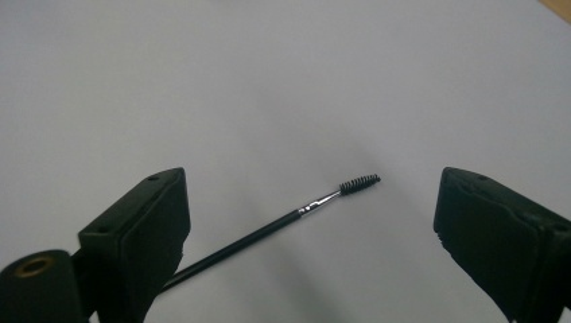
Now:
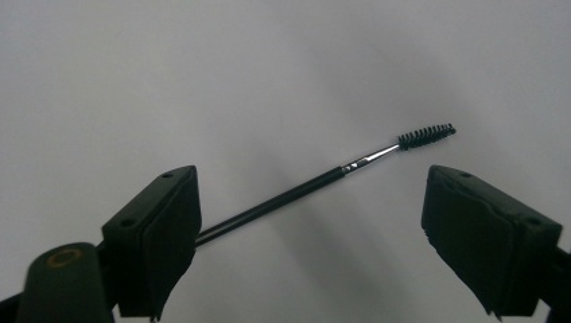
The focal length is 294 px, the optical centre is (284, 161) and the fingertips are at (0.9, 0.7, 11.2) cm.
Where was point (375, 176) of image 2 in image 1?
[322, 219]
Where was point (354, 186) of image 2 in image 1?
[307, 227]
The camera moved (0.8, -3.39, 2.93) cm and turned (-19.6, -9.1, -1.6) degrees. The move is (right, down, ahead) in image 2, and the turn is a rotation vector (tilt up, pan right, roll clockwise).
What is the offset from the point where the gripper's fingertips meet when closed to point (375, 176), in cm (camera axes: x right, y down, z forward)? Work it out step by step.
In image 1: (322, 219)
Lens distortion: small
With the camera's turn undone = (322, 219) rotated by (19.6, 9.1, 1.6) degrees = (370, 119)
Shift in y = 119 - 176 = -57 px
Pixels from centre = 119 - 161 = -42 px
Depth = (focal length × move down - pixels from centre × move ahead) / shift = (294 × (-3.39) - (-42) × 2.93) / (-57) = (-996.66 - (-123.06)) / (-57) = -873.6 / (-57) = 15.3 cm
Right of the camera = (x - centre x) × depth / focal length = (375 - 284) × 15.3 / 294 = 4.7 cm
Down from the camera = (y - centre y) × depth / focal length = (176 - 161) × 15.3 / 294 = 0.8 cm
From the fingertips = (right, down, depth) - fingertips = (4.7, 0.8, 15.3) - (0.9, 0.7, 11.2) = (3.8, 0.1, 4.1) cm
If I closed now, would that point be between the fingertips? no
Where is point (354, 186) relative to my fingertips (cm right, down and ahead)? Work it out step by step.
In image 1: (307, 227)
Lens distortion: small
With the camera's turn undone = (307, 227) rotated by (19.6, 9.1, 1.6) degrees = (354, 127)
Shift in y = 127 - 186 = -59 px
Pixels from centre = 127 - 161 = -34 px
Depth = (focal length × move down - pixels from centre × move ahead) / shift = (294 × (-3.39) - (-34) × 2.93) / (-59) = (-996.66 - (-99.62)) / (-59) = -897.04 / (-59) = 15.2 cm
Right of the camera = (x - centre x) × depth / focal length = (354 - 284) × 15.2 / 294 = 3.6 cm
Down from the camera = (y - centre y) × depth / focal length = (186 - 161) × 15.2 / 294 = 1.3 cm
From the fingertips = (right, down, depth) - fingertips = (3.6, 1.3, 15.2) - (0.9, 0.7, 11.2) = (2.7, 0.6, 4.0) cm
If I closed now, would that point be between the fingertips? no
